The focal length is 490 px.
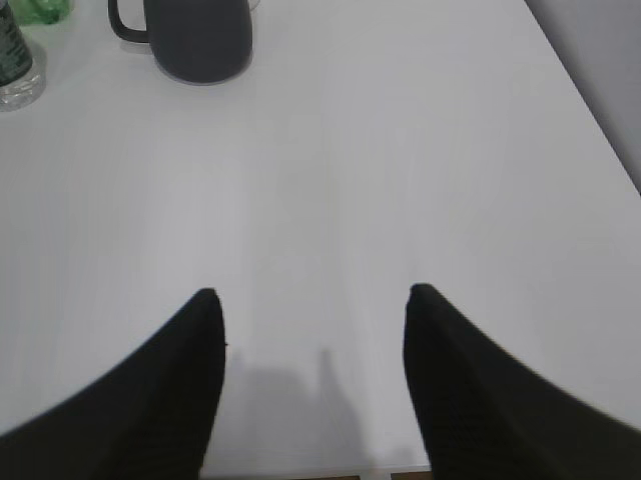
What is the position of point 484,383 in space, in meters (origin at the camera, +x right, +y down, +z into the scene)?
(0.025, 0.025, 0.077)

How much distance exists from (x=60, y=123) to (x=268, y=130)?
162mm

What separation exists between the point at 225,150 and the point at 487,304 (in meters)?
0.222

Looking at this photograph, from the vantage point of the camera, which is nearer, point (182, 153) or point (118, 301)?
point (118, 301)

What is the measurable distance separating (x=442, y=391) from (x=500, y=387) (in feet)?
0.060

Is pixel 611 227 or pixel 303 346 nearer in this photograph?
pixel 303 346

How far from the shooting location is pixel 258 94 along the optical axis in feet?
1.389

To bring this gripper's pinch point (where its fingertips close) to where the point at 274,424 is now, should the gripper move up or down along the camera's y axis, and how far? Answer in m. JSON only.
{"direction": "down", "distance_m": 0.085}

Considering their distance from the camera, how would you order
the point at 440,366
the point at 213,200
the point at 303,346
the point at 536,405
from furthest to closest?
the point at 213,200 → the point at 303,346 → the point at 440,366 → the point at 536,405

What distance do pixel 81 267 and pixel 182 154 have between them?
112 mm

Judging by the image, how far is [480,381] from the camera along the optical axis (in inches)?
3.06

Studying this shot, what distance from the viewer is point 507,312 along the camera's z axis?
31.8cm

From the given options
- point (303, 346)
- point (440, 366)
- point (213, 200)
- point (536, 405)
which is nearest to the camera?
point (536, 405)

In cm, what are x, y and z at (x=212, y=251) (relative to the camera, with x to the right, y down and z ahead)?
(-7.4, 2.0, 32.9)

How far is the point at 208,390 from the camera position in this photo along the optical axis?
4.11 inches

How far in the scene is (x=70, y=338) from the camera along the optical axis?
29.0 centimetres

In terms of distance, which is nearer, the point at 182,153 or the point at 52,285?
the point at 52,285

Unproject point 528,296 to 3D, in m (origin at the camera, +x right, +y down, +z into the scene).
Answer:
(0.136, 0.049, 0.326)

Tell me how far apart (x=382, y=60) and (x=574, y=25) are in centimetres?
20.3

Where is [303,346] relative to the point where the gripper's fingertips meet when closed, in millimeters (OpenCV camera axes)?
(-10, 50, 175)

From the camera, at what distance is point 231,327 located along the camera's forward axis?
0.300 meters

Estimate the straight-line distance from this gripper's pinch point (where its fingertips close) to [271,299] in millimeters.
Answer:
195

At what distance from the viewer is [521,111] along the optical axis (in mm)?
433

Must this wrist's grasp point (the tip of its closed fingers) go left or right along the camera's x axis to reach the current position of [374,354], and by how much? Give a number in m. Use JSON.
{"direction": "right", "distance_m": 0.032}

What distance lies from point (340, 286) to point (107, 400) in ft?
0.824

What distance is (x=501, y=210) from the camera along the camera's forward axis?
14.43 inches

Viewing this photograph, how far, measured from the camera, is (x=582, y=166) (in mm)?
399
